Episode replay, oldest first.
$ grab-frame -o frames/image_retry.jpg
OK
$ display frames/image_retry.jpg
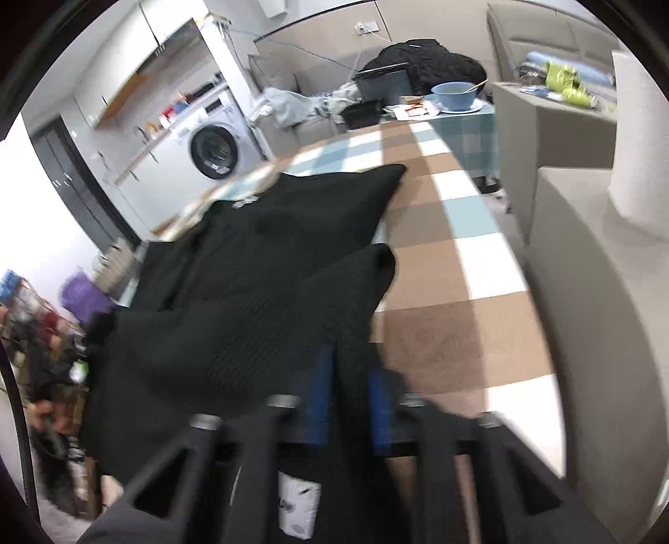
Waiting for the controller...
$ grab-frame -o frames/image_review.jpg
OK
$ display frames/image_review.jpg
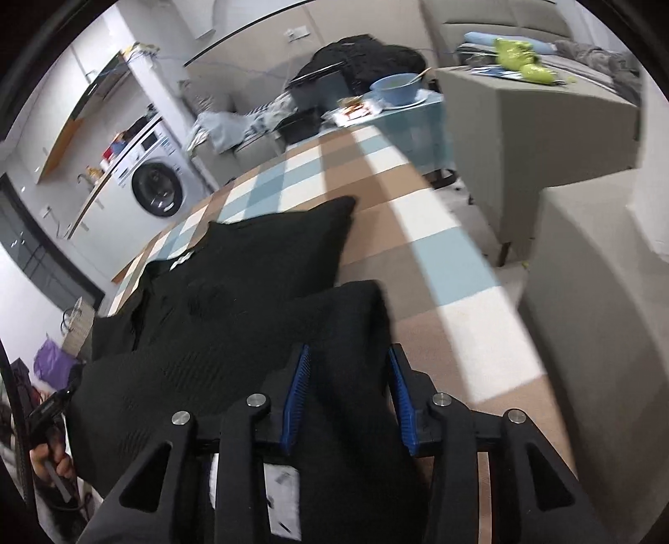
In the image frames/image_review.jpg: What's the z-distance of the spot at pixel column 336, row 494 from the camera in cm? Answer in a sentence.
The distance from the camera to the spot at pixel column 336, row 494 is 9.0cm.
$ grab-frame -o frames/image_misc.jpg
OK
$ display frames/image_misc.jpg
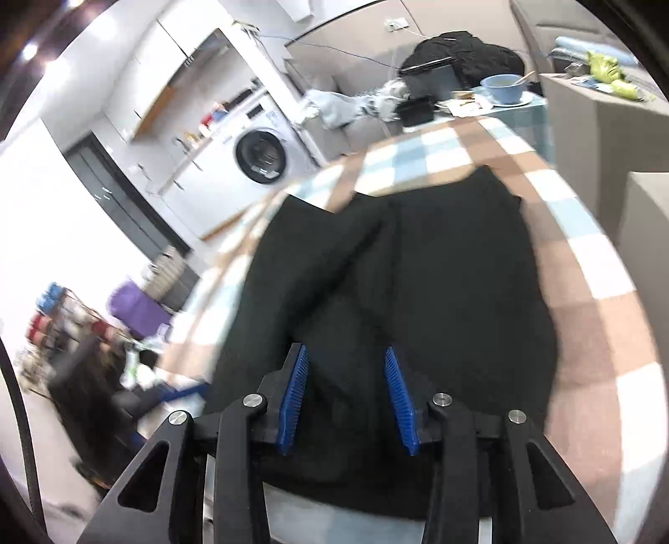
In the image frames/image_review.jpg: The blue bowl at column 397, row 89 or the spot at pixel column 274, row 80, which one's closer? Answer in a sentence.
Of the two, the spot at pixel column 274, row 80 and the blue bowl at column 397, row 89, the one nearest the camera is the blue bowl at column 397, row 89.
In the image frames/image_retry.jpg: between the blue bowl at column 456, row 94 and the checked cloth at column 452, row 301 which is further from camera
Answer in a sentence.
Between the blue bowl at column 456, row 94 and the checked cloth at column 452, row 301, the one lying at greater depth is the blue bowl.
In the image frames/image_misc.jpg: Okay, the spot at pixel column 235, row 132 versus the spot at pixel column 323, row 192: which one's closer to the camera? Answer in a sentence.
In the comparison between the spot at pixel column 235, row 132 and the spot at pixel column 323, row 192, the closer to the camera is the spot at pixel column 323, row 192.
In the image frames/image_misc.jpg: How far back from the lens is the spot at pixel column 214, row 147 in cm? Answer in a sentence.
The distance between the camera and the spot at pixel column 214, row 147 comes out to 191.8cm.
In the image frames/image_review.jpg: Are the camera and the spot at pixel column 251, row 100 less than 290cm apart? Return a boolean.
true
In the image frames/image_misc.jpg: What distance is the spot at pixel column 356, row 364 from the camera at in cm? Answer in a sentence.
The spot at pixel column 356, row 364 has a depth from the camera of 18.1cm.
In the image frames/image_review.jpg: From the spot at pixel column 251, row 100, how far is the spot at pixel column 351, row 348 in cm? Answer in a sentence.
The vector from the spot at pixel column 251, row 100 to the spot at pixel column 351, row 348 has a length of 236.6cm.
